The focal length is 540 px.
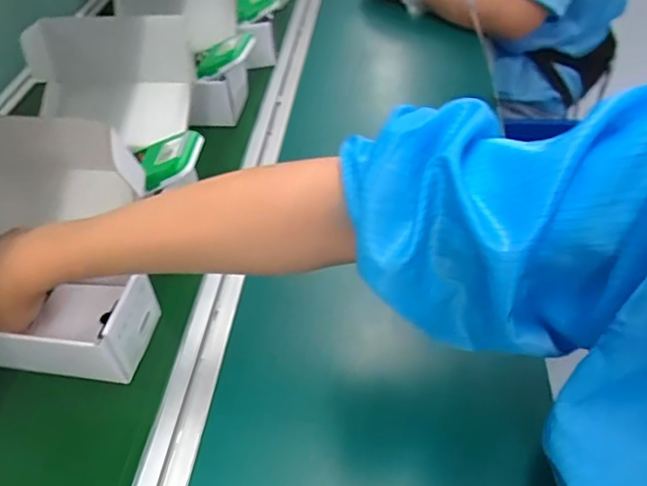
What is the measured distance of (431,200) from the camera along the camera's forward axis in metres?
0.325

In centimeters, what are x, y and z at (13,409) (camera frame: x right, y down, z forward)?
(-36.3, 19.5, 60.4)

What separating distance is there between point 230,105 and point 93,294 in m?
0.367

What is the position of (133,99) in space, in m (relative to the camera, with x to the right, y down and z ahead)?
(-0.240, -0.180, 0.679)

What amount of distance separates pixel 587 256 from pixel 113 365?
38.2 centimetres

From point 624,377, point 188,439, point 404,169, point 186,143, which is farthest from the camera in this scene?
point 186,143

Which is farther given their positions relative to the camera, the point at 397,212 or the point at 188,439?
the point at 188,439

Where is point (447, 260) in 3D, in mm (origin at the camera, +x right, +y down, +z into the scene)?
(77, 11, 341)

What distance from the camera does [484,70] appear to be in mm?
1135

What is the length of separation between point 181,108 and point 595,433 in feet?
1.869

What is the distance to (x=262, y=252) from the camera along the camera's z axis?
396 mm

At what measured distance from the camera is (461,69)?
1.098 m

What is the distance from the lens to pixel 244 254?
1.306 feet

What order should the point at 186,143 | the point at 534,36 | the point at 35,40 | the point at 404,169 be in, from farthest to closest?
the point at 534,36
the point at 35,40
the point at 186,143
the point at 404,169

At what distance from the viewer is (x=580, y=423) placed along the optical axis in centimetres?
30.8

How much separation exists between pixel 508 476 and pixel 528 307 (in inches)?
8.35

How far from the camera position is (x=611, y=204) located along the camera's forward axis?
10.87 inches

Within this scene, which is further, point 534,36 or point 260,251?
point 534,36

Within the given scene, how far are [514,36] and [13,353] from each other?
989mm

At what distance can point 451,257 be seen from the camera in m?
0.340

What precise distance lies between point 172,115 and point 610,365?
22.50 inches

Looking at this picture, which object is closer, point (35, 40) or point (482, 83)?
point (35, 40)

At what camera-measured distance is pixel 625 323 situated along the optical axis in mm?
274
